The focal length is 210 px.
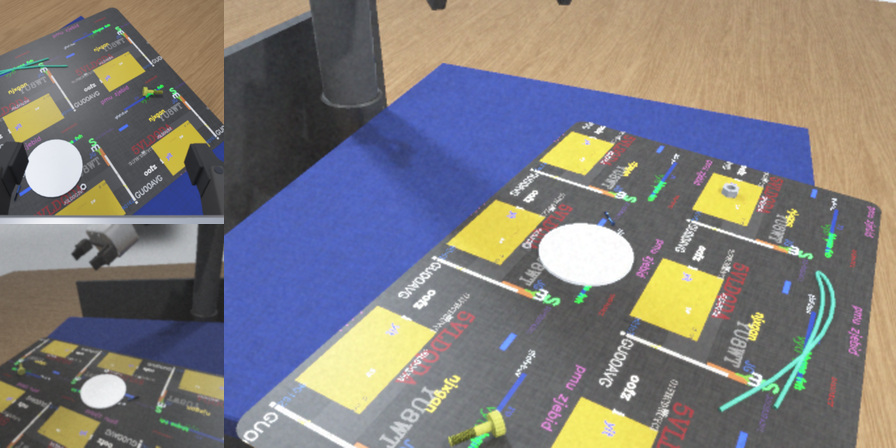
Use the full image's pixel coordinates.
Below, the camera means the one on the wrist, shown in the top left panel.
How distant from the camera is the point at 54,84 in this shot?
463mm

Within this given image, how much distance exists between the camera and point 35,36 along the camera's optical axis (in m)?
1.38

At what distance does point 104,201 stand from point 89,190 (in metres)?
0.03

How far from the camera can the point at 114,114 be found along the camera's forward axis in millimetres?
445

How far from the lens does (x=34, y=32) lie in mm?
1388

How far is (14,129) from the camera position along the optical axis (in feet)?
1.37

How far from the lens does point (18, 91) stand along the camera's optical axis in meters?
0.45

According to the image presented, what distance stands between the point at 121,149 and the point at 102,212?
0.12 metres

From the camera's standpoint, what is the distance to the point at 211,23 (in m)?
1.53

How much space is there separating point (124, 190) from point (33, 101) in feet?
0.86

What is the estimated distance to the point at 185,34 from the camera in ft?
4.84

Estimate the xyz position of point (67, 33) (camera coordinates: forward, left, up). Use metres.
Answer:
(0.524, 0.113, 0.198)

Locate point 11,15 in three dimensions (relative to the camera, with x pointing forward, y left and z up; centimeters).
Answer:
(143.5, 69.6, 66.9)

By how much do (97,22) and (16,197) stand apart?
44.6 cm

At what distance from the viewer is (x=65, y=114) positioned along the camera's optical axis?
0.44m

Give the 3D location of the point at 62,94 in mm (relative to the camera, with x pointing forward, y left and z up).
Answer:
(456, 108, 39)
